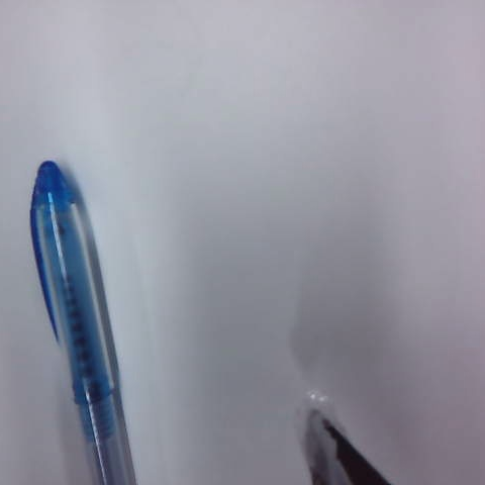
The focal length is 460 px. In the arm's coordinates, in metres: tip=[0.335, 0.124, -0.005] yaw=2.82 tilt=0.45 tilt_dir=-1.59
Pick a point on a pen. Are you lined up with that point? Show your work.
Pen: pixel (62, 234)
Going straight down, the gripper lands at: (172, 346)
Error right in the picture: about -0.029 m
Error up in the picture: about 0.034 m
Picture right, in the arm's axes = (cos(yaw), sin(yaw)) = (cos(2.82), sin(2.82)) = (-0.949, 0.316)
Picture up, in the arm's axes = (-sin(yaw), cos(yaw)) = (-0.316, -0.949)
Move = error right * picture right + error up * picture up = -0.029 * (-0.949, 0.316) + 0.034 * (-0.316, -0.949) = (0.017, -0.041) m
Goal = tip + move = (0.335, 0.124) + (0.017, -0.041) = (0.352, 0.083) m
Distance to move = sqrt(0.017^2 + (-0.041)^2) = 0.044 m
Lined up (within 0.02 m)? 0.044 >= 0.02, so no
